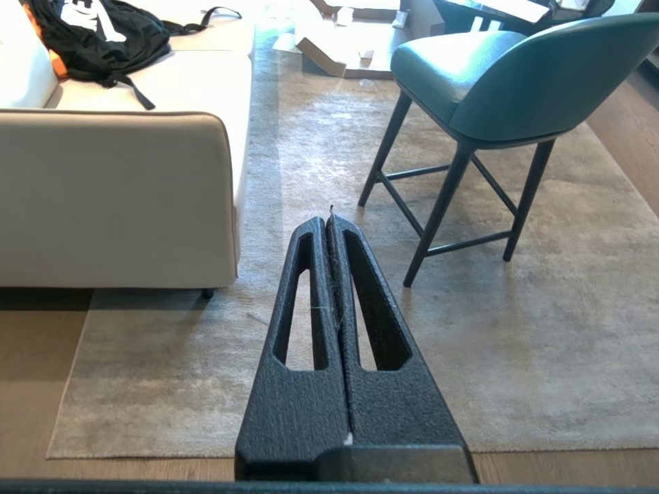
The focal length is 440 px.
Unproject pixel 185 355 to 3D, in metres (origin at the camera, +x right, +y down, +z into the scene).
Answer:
(-0.393, 0.297, 1.172)

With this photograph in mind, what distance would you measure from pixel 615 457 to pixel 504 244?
2.227 feet

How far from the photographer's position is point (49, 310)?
121.2 centimetres

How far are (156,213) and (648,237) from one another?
1703 mm

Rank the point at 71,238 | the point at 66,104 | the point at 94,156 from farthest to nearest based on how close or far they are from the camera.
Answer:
the point at 66,104, the point at 71,238, the point at 94,156

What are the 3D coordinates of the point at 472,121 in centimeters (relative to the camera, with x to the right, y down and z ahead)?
(31.5, -27.9, 101.2)

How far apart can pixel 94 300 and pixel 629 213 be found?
6.259ft

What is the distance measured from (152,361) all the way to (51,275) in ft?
1.115

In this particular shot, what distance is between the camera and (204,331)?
122.6 centimetres

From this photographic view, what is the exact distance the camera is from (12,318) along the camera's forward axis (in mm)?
1180

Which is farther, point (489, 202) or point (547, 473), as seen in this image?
point (489, 202)

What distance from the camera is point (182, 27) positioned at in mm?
1448

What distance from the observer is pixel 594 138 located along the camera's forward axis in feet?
6.662

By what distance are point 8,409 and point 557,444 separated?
1.387m

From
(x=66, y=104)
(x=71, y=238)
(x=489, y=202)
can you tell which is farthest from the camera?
(x=489, y=202)

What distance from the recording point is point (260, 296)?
1.322 meters

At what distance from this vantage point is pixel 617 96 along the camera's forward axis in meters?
2.293

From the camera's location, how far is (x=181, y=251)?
102.7 cm

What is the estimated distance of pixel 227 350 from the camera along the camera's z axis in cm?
120.0

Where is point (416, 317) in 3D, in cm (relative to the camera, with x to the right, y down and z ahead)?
(25.4, 21.0, 133.7)

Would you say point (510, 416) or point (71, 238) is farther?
point (510, 416)

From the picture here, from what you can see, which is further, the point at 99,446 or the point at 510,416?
the point at 510,416

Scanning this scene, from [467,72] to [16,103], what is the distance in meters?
1.059
